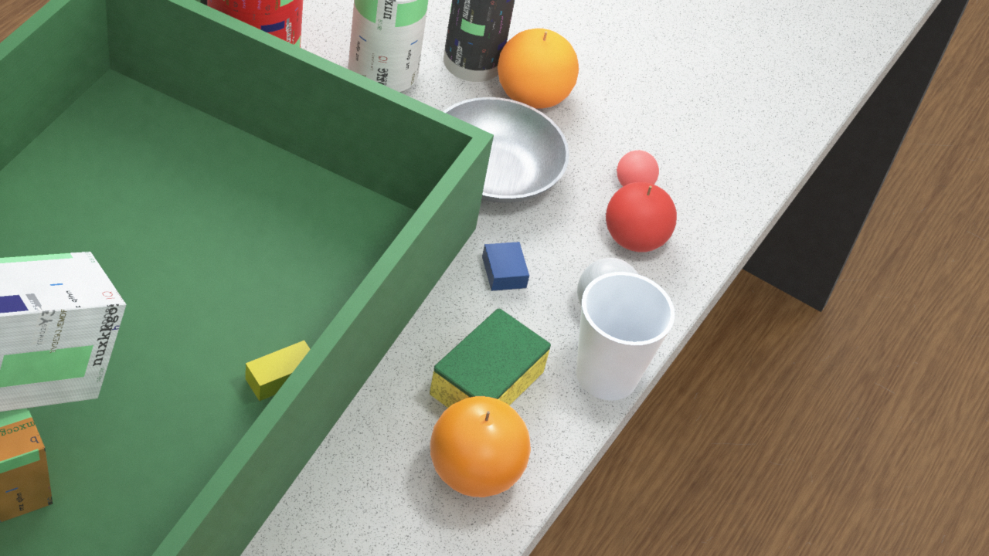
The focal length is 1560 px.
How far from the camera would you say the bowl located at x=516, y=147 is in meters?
1.49 m
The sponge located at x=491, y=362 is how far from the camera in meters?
1.28 m
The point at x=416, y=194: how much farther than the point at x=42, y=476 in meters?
0.26 m
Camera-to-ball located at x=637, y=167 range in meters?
1.45 m
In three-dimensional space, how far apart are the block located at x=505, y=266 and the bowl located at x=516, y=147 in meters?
0.16 m
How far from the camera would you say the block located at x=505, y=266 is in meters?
1.37 m
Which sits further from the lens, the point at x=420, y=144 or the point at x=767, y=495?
the point at x=767, y=495
